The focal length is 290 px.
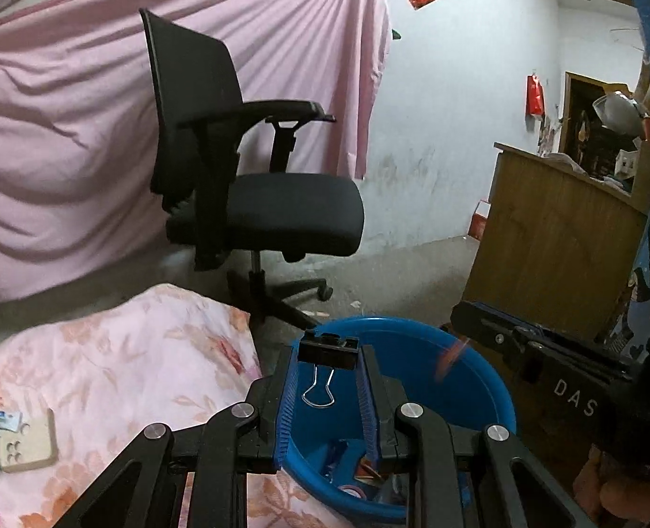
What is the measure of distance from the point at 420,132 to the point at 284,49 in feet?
2.726

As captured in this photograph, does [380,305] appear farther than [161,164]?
Yes

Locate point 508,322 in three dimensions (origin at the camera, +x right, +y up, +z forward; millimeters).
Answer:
(94, -29, 126)

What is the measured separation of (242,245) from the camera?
505 mm

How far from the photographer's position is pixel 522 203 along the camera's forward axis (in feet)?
1.784

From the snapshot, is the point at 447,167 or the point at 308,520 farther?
the point at 447,167

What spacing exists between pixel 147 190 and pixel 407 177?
1.209 meters

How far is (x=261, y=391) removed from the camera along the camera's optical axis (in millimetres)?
85

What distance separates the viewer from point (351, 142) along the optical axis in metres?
1.007

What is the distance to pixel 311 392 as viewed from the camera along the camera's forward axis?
0.347m

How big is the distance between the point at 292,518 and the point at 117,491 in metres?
0.128

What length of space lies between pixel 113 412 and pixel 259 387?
16.6 centimetres

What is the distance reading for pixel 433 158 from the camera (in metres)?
1.476

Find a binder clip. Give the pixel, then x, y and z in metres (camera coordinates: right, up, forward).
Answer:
[328,351], at (0.001, -0.036, 0.117)

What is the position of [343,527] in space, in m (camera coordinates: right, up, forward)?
(0.013, -0.179, 0.138)

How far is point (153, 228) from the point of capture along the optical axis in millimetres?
832

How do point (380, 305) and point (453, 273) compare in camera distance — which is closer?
point (380, 305)

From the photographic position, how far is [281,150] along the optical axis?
88.4 centimetres

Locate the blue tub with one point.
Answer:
[487,387]
